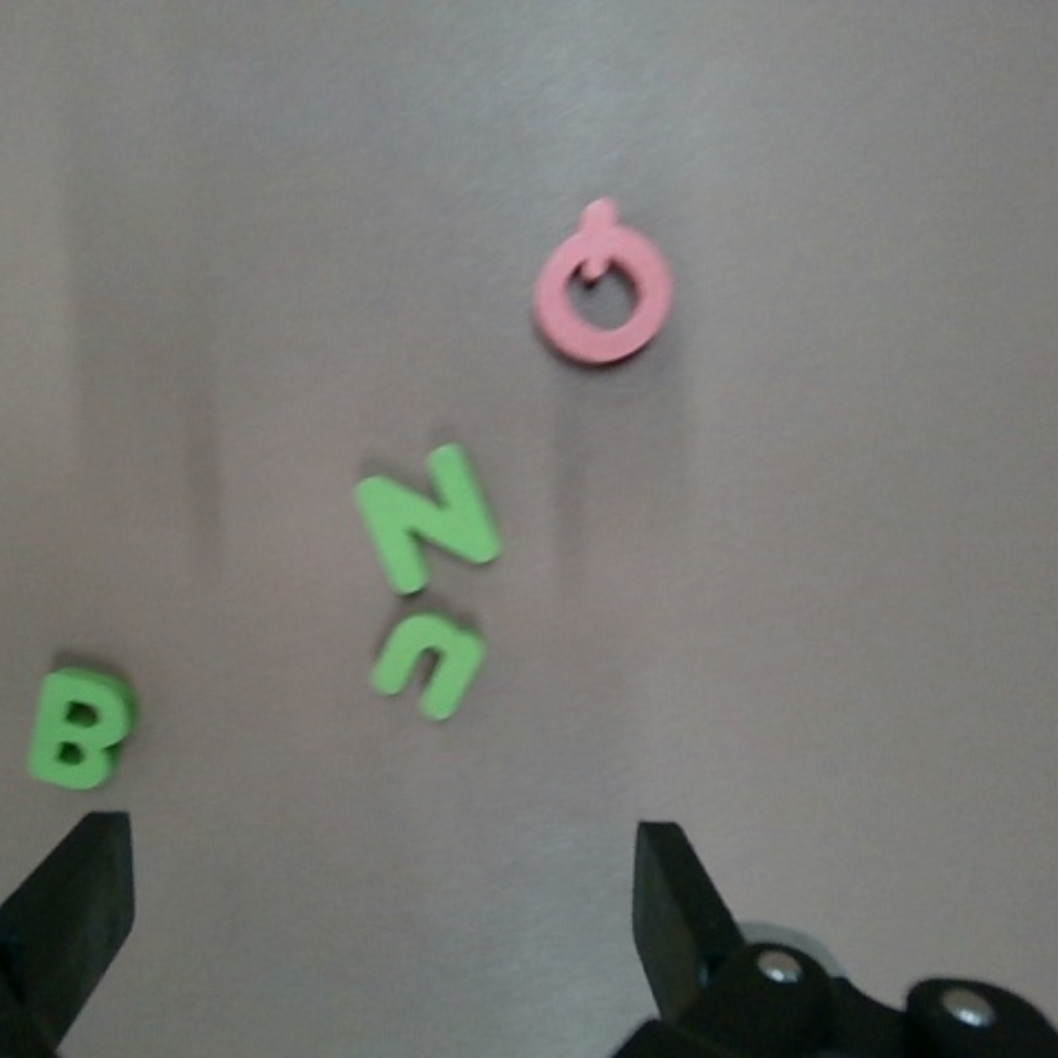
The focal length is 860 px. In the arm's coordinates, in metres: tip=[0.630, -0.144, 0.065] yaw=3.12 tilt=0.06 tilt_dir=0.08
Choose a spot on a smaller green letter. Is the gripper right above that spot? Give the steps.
Smaller green letter: pixel (87, 706)
Going straight down, the gripper lands at: (417, 740)
Offset right in the image ≈ -0.093 m
Offset up in the image ≈ 0.010 m
Image right, in the arm's axes = (cos(yaw), sin(yaw)) = (cos(3.12), sin(3.12)) = (-1.000, 0.022)
Image up, in the arm's axes = (-sin(yaw), cos(yaw)) = (-0.022, -1.000)
Move = offset right × image right + offset up × image up = -0.093 × (-1.000, 0.022) + 0.010 × (-0.022, -1.000) = (0.093, -0.012) m
Goal = tip + move = (0.630, -0.144) + (0.093, -0.012) = (0.723, -0.156) m
Length of the move = √(0.093² + (-0.012)²) = 0.094 m
Lined up (within 0.02 m)? 0.094 ≥ 0.02, so no
